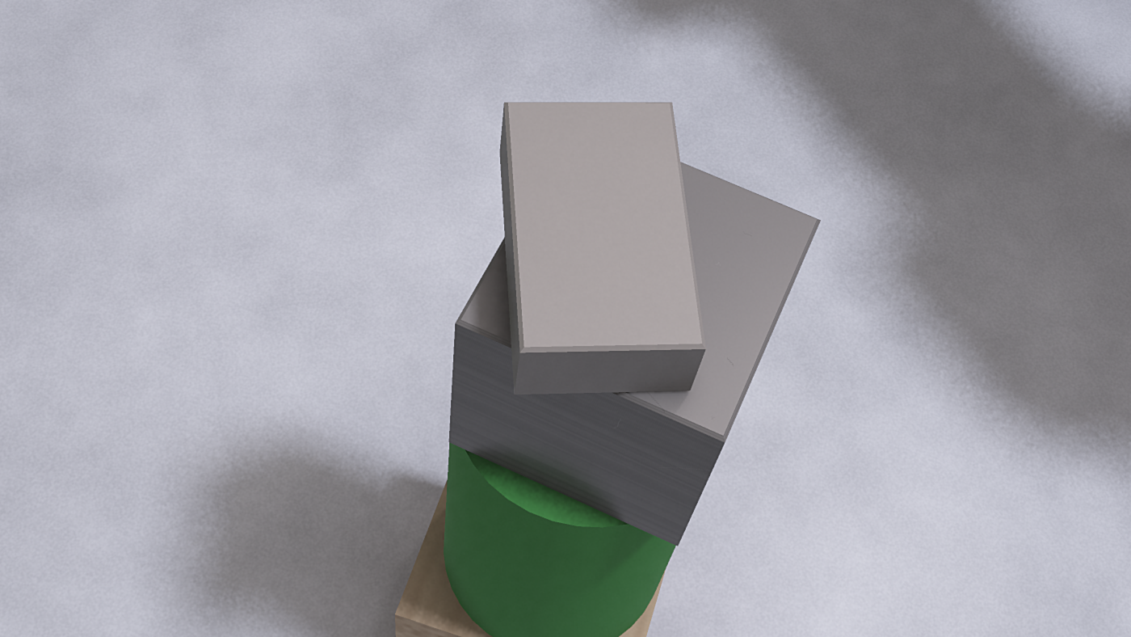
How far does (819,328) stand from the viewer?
0.393 metres

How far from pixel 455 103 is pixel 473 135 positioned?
0.042 ft

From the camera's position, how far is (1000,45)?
45.1 cm

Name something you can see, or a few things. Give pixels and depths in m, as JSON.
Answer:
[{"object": "block", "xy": [598, 249], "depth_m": 0.190}]

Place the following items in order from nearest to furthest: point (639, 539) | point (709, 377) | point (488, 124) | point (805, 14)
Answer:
point (709, 377) < point (639, 539) < point (488, 124) < point (805, 14)

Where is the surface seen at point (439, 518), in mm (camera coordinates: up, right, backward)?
(-42, -27, -302)

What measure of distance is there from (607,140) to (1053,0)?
12.43 inches

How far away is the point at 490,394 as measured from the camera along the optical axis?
211 millimetres

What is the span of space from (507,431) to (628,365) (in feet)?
0.125

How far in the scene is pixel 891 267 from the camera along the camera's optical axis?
1.330 ft

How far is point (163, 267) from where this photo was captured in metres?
0.383

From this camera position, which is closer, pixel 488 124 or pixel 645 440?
pixel 645 440

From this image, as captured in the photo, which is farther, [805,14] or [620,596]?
[805,14]

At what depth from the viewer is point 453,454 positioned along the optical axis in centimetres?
24.4

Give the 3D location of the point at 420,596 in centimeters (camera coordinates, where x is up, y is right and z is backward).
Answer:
(-5.7, -3.0, -29.3)

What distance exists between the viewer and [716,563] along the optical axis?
0.356 m

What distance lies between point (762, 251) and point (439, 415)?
0.176 m

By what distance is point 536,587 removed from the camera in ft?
0.838
